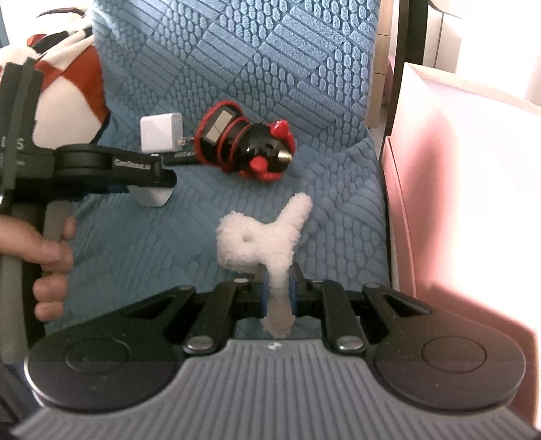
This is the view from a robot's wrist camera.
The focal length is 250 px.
Give me the depth of the pink box seen at (460, 188). Tell me briefly.
About 10.3 centimetres.
which of the surface at (297, 113) and the fluffy white strip seen at (268, 239) does the camera see from farther away
Tell me briefly.
Probably the surface at (297, 113).
how much behind the surface at (364, 34) is the surface at (106, 127)
Tell me briefly.
About 11.8 centimetres further away.
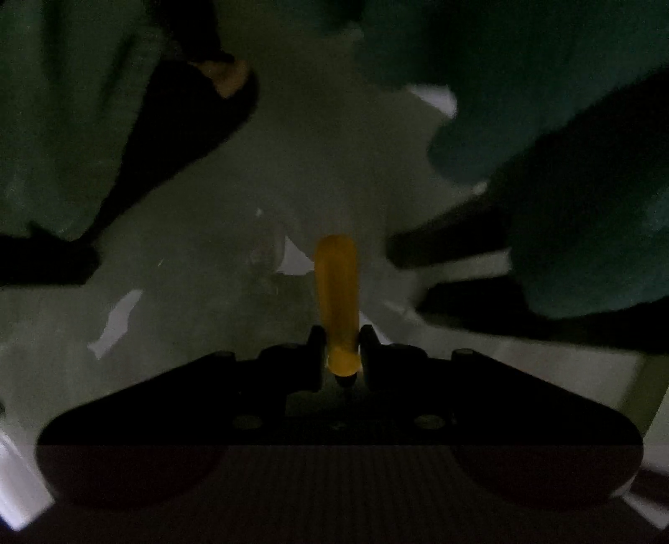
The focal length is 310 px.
Give me the depth of the surface at (130, 468). Tell me briefly.
About 3.5 centimetres.
which of the surface at (227, 252) and the surface at (421, 502) does the camera see from farther away
Tell me briefly.
Probably the surface at (227, 252).
how much behind the surface at (316, 514) is the surface at (230, 238)
Tell me briefly.
About 14.8 centimetres further away.
